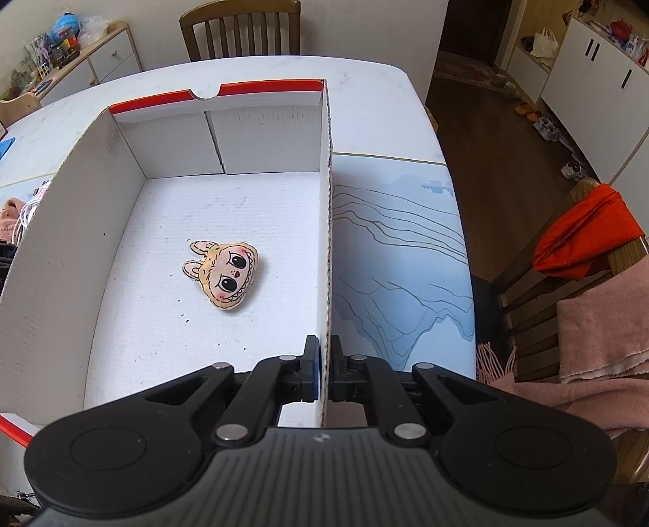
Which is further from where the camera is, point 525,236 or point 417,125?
point 525,236

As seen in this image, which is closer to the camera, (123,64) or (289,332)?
(289,332)

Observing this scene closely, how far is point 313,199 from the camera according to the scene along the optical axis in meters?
0.251

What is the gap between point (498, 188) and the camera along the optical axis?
1.427 meters

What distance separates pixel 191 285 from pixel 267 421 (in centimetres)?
17.8

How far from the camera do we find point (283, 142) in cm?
23.9

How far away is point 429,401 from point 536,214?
1.784 meters

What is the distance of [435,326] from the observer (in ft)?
0.671

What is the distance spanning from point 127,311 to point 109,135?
150 mm

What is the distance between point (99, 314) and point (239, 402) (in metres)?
0.220

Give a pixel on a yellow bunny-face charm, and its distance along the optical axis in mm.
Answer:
[225,273], 195 mm

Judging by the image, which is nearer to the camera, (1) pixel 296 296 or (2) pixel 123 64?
(1) pixel 296 296

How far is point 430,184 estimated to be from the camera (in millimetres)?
274

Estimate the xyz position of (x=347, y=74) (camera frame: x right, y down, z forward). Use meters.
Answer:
(0.029, -0.305, 0.378)

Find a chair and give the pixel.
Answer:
[251, 7]

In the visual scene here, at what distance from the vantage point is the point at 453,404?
0.210 feet

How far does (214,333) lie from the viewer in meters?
0.199

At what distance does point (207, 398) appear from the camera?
6.5cm

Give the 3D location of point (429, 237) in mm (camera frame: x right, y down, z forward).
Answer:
(86, -32, 242)
